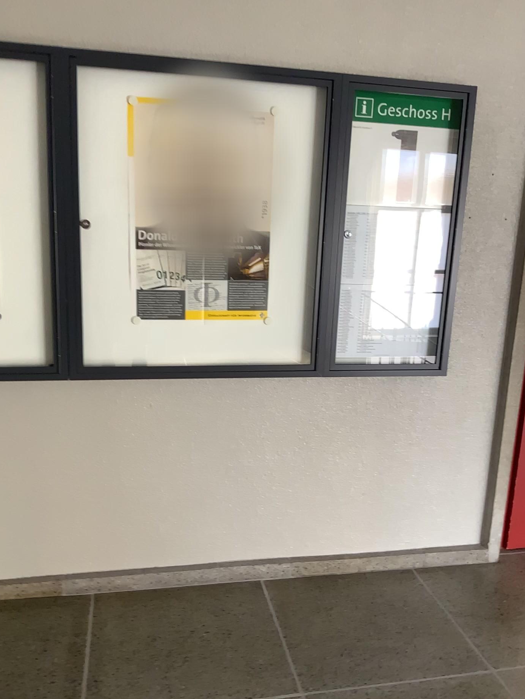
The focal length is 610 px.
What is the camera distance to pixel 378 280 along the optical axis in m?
2.43

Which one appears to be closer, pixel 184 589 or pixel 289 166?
pixel 289 166

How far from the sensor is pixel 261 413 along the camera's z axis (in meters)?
2.45

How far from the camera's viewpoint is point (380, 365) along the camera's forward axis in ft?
8.17

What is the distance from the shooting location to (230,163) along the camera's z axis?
2.21 m

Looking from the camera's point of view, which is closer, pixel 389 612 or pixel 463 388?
pixel 389 612

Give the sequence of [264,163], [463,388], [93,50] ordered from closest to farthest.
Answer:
[93,50] → [264,163] → [463,388]

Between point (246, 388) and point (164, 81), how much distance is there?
1.16m

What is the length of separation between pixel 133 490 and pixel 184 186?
1.19 meters

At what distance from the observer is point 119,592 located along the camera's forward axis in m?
2.41

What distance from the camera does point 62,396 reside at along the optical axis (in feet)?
7.46

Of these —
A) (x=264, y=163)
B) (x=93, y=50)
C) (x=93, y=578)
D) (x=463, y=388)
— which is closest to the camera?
(x=93, y=50)

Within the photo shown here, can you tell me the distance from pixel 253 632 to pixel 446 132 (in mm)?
2020

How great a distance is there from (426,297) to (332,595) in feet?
4.16

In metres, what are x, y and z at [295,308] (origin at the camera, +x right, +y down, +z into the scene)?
(0.13, -0.16, 2.39)

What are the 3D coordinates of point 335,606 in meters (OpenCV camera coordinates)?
(0.29, 1.01, 2.38)

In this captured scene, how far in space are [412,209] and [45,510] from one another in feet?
6.06

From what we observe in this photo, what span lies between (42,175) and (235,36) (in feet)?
2.72

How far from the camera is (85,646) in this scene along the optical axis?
82.8 inches

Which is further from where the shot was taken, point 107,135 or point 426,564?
point 426,564

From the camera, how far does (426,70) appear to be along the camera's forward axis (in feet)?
7.51

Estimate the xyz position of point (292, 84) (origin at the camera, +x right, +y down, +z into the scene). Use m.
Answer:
(0.11, -0.95, 2.18)

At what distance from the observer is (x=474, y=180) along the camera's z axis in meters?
2.42
